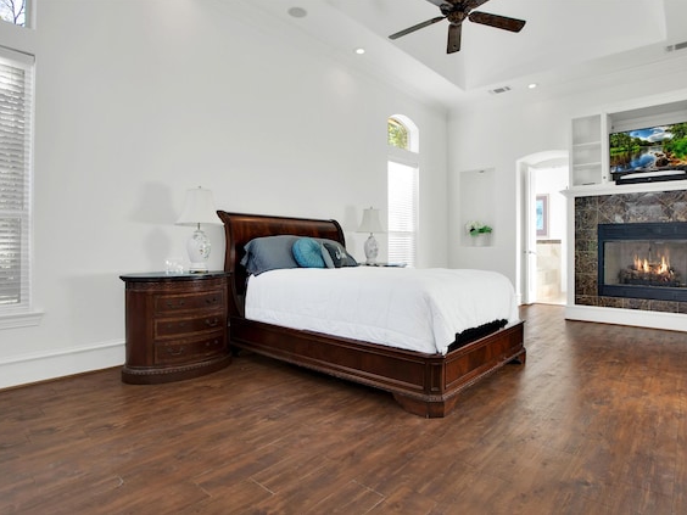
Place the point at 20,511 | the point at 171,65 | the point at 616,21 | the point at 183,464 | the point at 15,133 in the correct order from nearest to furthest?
the point at 20,511, the point at 183,464, the point at 15,133, the point at 171,65, the point at 616,21

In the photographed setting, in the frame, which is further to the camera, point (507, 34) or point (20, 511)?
point (507, 34)

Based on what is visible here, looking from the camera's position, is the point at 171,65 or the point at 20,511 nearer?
the point at 20,511

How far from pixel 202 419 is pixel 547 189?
360 inches

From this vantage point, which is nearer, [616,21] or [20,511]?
[20,511]

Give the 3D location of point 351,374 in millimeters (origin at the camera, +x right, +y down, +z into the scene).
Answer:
(55, 775, 2742)

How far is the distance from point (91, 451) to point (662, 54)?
691cm

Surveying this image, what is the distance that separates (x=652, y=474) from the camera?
171cm

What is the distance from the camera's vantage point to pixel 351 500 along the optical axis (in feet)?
5.20

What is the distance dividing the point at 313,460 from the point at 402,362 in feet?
2.65

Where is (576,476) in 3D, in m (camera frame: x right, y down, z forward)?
(0.98, 0.92, 1.71)

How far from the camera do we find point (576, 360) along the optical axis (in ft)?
11.4

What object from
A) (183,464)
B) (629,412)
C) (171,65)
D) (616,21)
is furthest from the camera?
(616,21)

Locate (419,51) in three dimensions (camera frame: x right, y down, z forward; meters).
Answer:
(1.01, -2.70, 5.40)

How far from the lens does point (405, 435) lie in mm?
2136

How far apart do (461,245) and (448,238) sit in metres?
0.26

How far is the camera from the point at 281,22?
178 inches

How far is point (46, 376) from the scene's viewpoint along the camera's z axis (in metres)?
3.05

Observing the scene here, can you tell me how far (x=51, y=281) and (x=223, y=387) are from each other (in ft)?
4.89

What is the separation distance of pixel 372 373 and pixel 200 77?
3148 mm

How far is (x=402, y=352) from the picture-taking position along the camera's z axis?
245 cm

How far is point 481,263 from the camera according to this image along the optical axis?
7.08 metres

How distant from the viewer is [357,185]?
5623 mm
